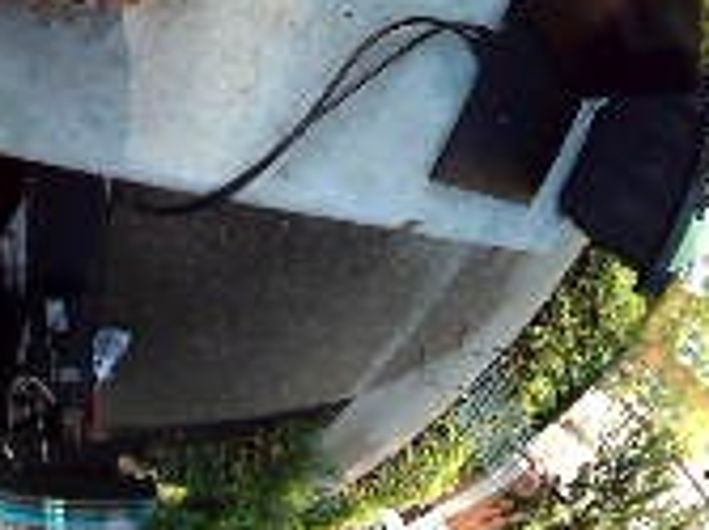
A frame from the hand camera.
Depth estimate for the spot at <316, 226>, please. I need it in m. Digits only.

1.058

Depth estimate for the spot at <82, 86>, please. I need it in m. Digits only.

0.144

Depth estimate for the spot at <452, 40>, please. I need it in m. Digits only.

0.286

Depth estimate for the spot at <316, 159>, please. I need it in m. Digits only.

0.297

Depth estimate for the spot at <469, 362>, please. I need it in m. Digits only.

3.429

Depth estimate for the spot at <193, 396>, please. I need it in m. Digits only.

1.339

